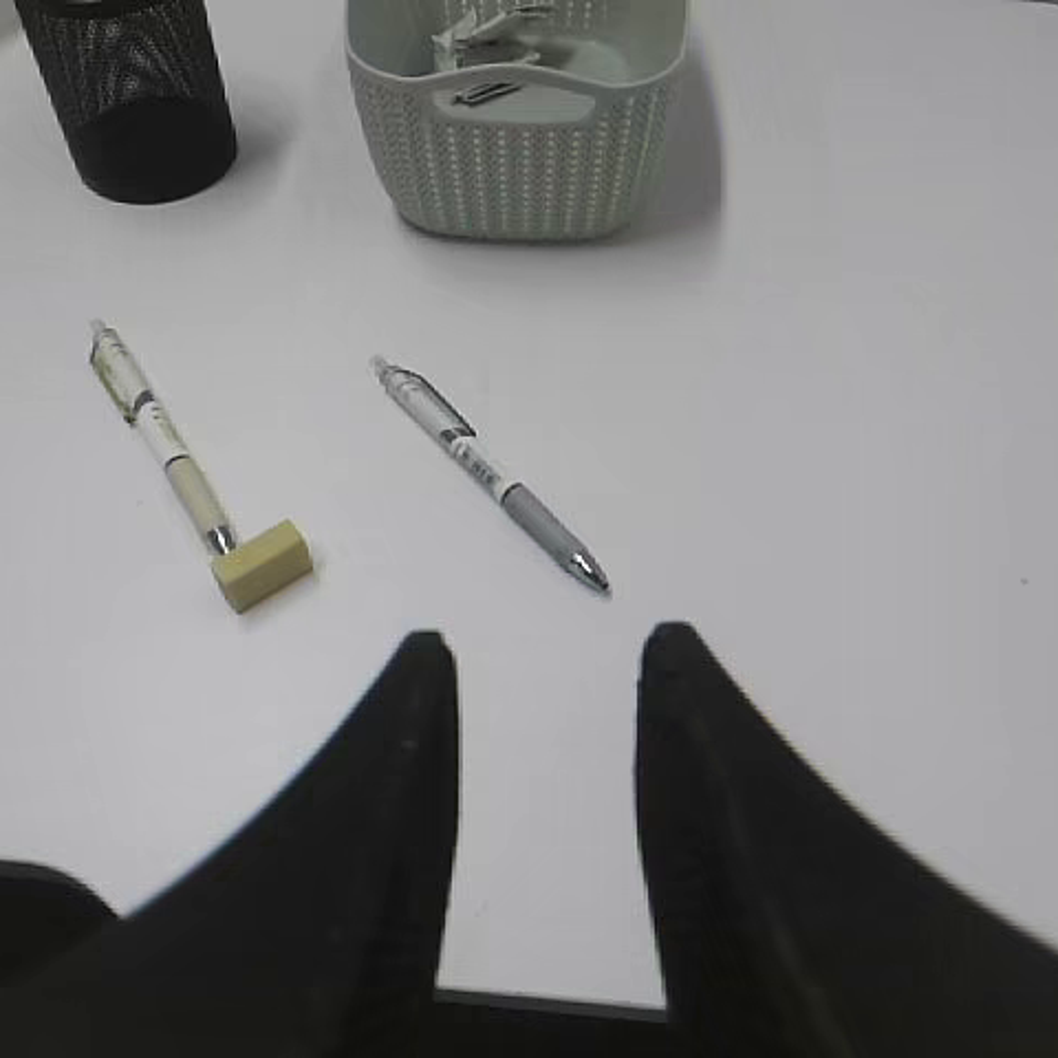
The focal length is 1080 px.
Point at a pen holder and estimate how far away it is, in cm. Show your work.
Position in the image: (131, 76)
Opposite edges: (55, 110), (218, 70)
Size in the image = √((218 - 55)² + (110 - 70)²) = 168 px
True size ≈ 7.3 cm
Depth = focal length × true size / size in the image = 1080 × 7.3 / 168 = 46.9 cm
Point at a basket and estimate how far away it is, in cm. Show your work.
Position in the image: (556, 159)
Opposite edges: (362, 120), (664, 120)
Size in the image = 664 - 362 = 302 px
True size ≈ 12.7 cm
Depth = focal length × true size / size in the image = 1080 × 12.7 / 302 = 45.4 cm
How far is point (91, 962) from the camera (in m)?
0.064
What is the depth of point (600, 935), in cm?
32.3
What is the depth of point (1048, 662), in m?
0.383
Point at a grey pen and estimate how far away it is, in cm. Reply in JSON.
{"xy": [411, 391], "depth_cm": 44.0}
